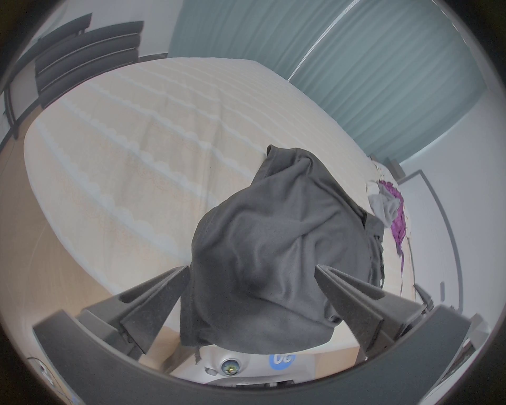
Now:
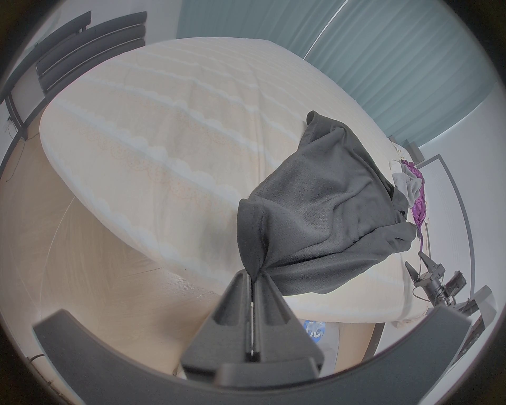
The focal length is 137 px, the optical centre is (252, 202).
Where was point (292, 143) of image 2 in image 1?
[244, 180]
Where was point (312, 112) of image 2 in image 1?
[270, 146]
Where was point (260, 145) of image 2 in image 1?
[205, 188]
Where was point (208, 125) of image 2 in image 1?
[155, 169]
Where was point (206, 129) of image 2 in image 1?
[152, 174]
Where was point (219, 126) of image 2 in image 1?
[166, 169]
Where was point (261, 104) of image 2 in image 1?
[218, 138]
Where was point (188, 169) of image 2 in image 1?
[131, 218]
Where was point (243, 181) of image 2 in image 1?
[181, 229]
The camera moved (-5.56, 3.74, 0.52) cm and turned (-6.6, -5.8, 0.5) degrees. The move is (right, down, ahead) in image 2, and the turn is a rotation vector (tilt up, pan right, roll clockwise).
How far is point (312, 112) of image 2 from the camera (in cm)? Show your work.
Match in image 1: (270, 146)
Lens distortion: too large to triangulate
Depth ≈ 20.7 cm
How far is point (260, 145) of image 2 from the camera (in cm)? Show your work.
Match in image 1: (205, 188)
Lens distortion: small
Corrected for the turn = (205, 188) rotated by (6.6, 5.8, -0.5) degrees = (219, 173)
Parallax in x = 219 - 260 = -41 px
Pixels from centre = 219 - 252 = -33 px
Depth = (focal length · move right - pixels from centre · move ahead) / parallax = (137 · (-5.56) - (-33) · 0.52) / (-41) = (-761.72 - (-17.16)) / (-41) = -744.56 / (-41) = 18.2 cm
